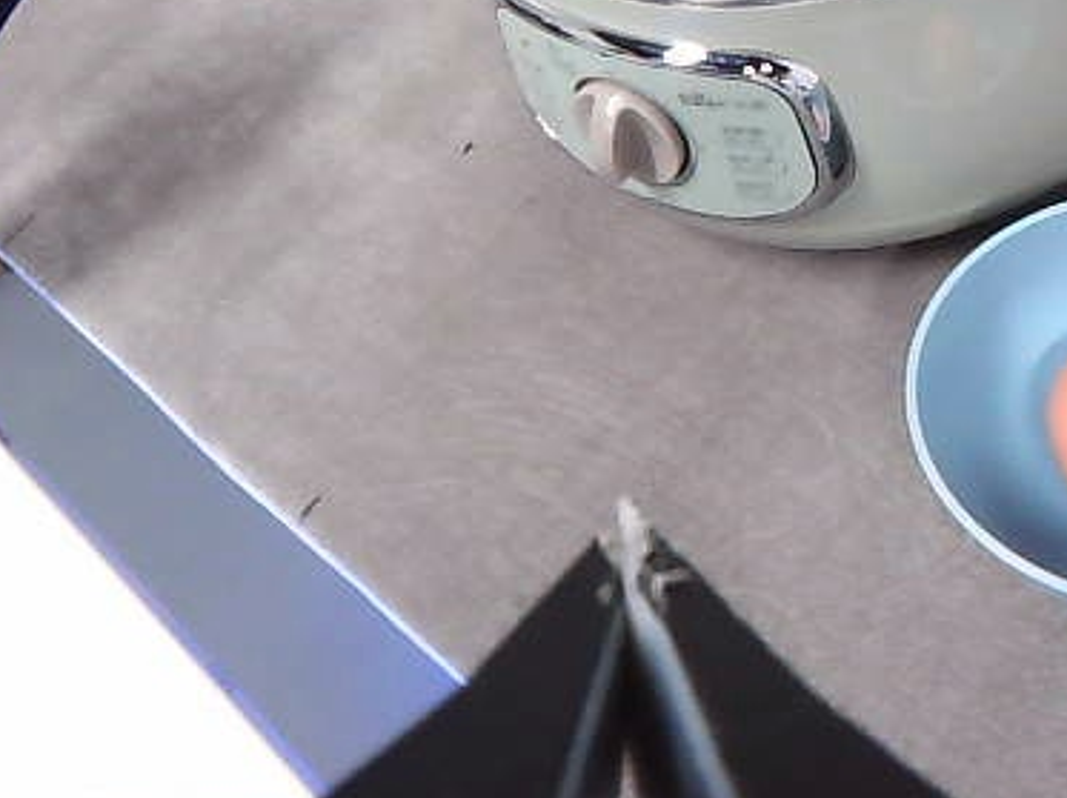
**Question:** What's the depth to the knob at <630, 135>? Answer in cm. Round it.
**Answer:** 37 cm

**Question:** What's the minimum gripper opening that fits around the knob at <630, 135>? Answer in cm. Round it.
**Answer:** 3 cm

